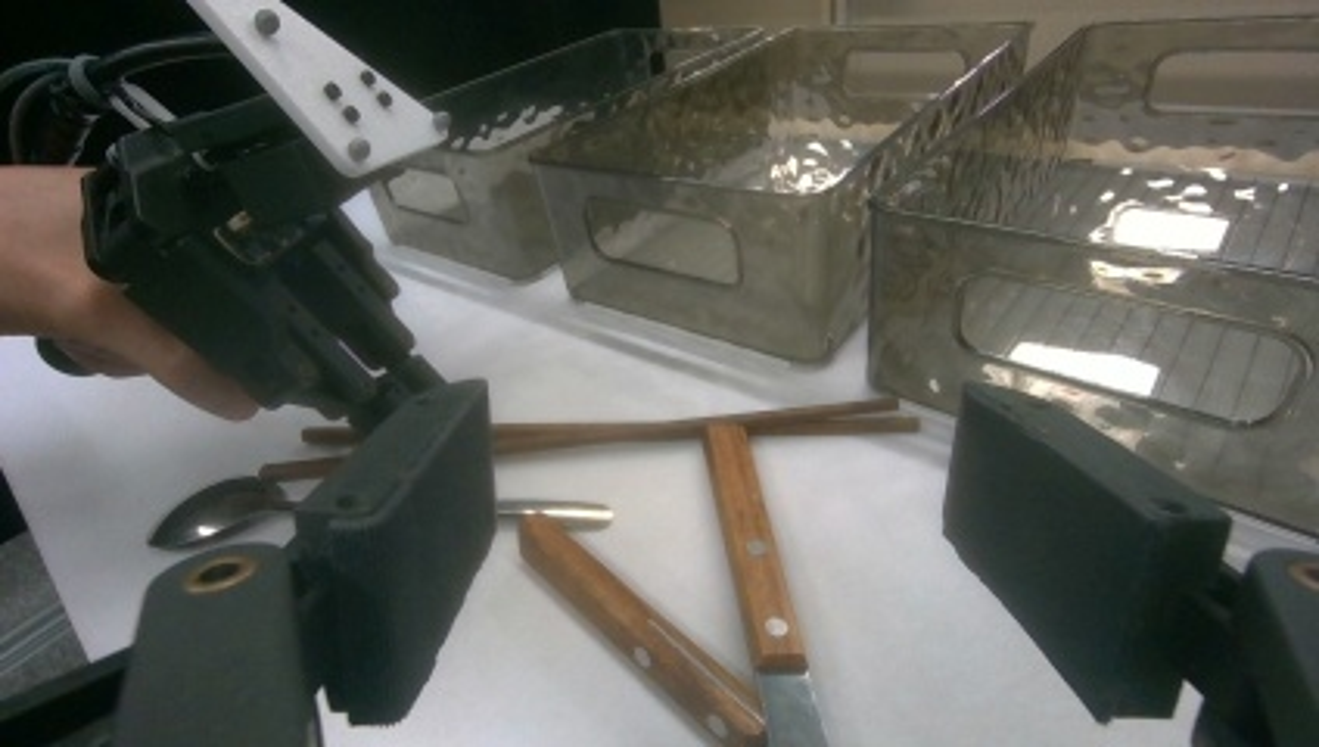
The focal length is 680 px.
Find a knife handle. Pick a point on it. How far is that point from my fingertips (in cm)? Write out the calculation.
Where the fingertips would meet: pixel (712, 413), depth ≈ 11.2 cm
Knife handle: pixel (717, 698), depth ≈ 16.2 cm
Forward = object depth - fingertip depth = 16.2 - 11.2 = 5.0 cm
Right of the fingertips ≈ 0.5 cm
Down from the fingertips ≈ 7.2 cm
Total distance = √(forward² + right² + down²) = √(5.0² + 0.5² + 7.2²) = 8.8 cm
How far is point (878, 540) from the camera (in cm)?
20.8
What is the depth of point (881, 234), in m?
0.222
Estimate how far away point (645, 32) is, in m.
0.560
